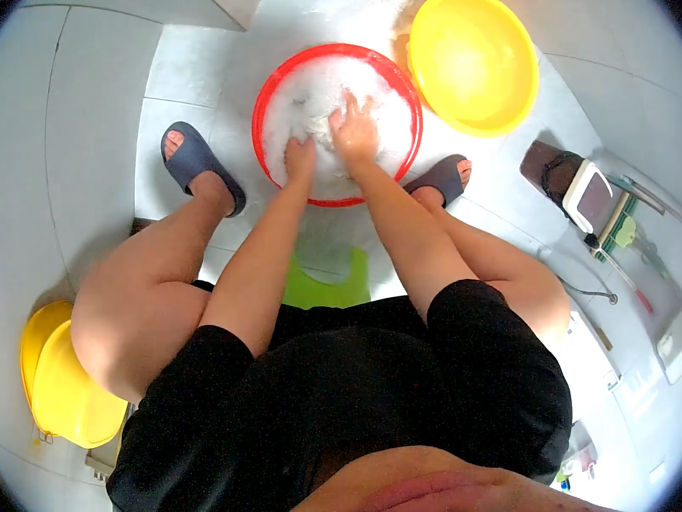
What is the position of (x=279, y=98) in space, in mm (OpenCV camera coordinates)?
(-120, -308, 437)

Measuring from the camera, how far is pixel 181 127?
49.2 centimetres

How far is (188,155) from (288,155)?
25.2 cm

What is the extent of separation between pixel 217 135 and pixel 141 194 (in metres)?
0.29

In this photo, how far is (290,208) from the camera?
0.43 meters

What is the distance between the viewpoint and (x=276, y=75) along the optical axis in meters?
0.40

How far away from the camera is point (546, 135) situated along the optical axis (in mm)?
629

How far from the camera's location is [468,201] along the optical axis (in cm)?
76.2

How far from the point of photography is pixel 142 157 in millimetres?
507

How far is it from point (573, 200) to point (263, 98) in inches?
32.51

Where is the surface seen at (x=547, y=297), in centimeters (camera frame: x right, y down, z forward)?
(32.1, 6.6, 31.1)

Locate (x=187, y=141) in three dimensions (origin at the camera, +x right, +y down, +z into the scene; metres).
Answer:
(-0.361, -0.267, 0.500)

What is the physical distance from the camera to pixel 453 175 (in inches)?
26.53

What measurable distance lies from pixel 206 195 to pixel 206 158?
0.10 m

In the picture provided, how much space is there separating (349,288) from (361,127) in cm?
40.8

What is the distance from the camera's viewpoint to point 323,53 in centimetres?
39.4

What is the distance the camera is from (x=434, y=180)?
2.242ft
